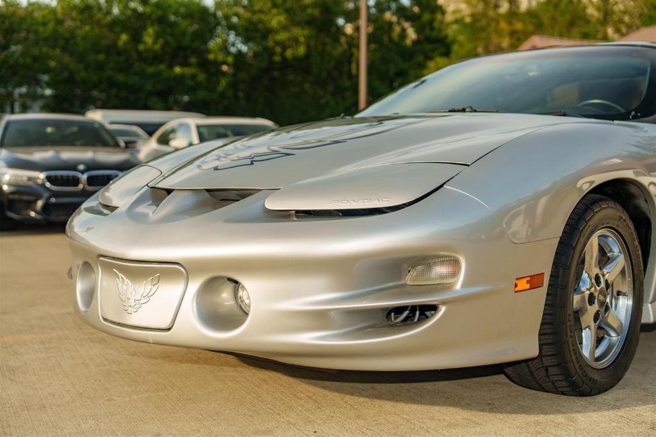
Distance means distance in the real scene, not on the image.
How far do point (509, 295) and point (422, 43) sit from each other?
120 ft

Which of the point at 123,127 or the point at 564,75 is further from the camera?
the point at 123,127

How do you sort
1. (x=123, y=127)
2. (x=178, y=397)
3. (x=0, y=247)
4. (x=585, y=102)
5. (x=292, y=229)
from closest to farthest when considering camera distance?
1. (x=292, y=229)
2. (x=178, y=397)
3. (x=585, y=102)
4. (x=0, y=247)
5. (x=123, y=127)

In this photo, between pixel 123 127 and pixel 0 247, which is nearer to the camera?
pixel 0 247

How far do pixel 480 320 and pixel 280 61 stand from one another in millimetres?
35353

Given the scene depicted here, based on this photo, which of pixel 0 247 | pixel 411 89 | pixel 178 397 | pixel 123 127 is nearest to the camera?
pixel 178 397

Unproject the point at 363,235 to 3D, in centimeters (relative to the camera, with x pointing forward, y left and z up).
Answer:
(248, -11, -5)

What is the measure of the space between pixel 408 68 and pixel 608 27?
14.7 m

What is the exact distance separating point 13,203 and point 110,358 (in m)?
5.15

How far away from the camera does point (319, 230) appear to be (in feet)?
8.30

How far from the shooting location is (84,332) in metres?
4.05

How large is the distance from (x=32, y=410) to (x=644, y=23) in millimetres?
43141

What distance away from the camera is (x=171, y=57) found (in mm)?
36375

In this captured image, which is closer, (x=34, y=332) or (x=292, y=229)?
(x=292, y=229)

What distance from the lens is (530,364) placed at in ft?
9.30

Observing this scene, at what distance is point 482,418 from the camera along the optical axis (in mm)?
2797

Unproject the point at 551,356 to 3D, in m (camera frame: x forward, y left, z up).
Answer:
(2.77, -0.77, -0.47)

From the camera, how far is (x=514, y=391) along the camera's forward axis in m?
3.09

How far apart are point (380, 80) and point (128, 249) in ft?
114

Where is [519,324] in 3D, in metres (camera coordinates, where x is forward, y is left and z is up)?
(2.65, -0.63, -0.35)

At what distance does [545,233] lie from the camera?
8.82ft

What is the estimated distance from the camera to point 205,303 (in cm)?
268

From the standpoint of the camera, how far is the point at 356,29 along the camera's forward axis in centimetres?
3691
